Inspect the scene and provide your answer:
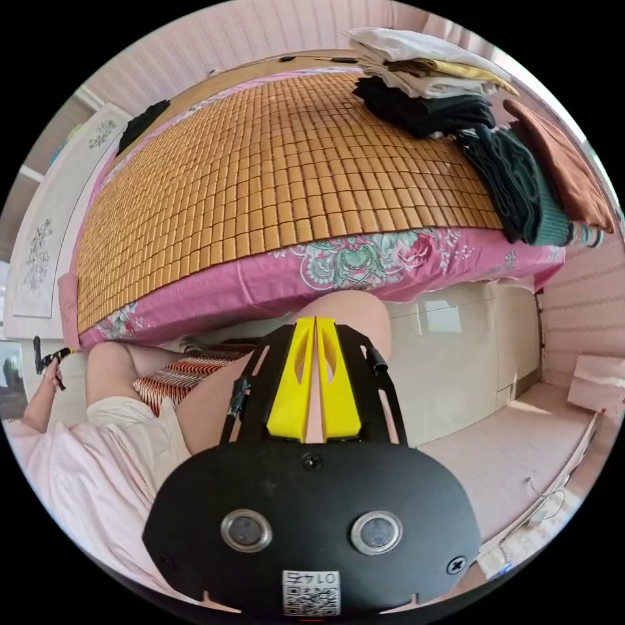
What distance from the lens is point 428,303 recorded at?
70.9cm

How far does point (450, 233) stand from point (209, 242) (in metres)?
0.38

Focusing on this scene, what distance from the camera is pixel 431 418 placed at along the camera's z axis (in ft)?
2.21

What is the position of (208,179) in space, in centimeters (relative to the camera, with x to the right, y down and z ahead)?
(-21.7, -28.7, 27.3)

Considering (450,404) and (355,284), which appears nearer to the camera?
(355,284)

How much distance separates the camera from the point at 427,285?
28.7 cm

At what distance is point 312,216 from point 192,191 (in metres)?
0.28

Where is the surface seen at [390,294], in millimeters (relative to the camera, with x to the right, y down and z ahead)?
(135, -44, 308)

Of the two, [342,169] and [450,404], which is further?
[450,404]

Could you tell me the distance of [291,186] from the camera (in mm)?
244

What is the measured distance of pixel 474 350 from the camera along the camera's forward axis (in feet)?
2.19

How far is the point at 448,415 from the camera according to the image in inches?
26.15

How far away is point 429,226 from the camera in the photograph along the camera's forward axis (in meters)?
0.22

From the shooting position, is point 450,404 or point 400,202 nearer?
point 400,202

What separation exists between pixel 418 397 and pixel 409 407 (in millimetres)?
57

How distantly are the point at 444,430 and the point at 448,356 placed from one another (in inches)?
14.92

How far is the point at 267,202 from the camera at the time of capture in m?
0.25

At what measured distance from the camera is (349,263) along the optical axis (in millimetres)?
244

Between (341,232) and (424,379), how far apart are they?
74.7 centimetres

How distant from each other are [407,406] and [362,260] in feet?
2.43

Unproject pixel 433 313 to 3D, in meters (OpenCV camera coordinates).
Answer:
(0.524, -0.025, 0.704)
